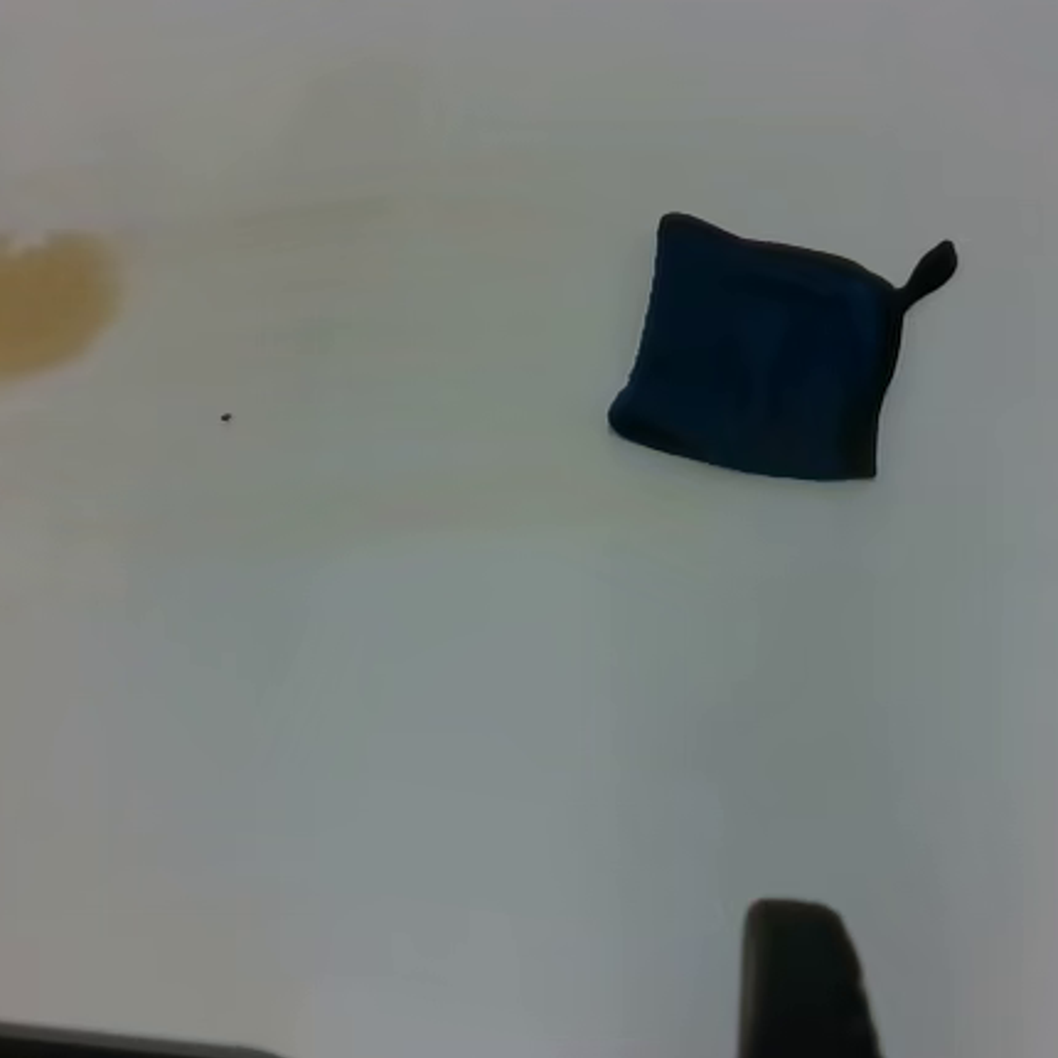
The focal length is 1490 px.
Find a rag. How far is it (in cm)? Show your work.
Location: (763, 365)
Edge pixels: (647, 307), (895, 369)
Apparent span = √((895 − 647)² + (369 − 307)²) = 256 px
Physical span ≈ 10.6 cm
Depth = focal length × physical span / apparent span = 1490 × 10.6 / 256 = 61.7 cm
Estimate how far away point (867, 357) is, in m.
0.617
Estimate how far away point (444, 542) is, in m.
0.572
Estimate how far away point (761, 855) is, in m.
0.504
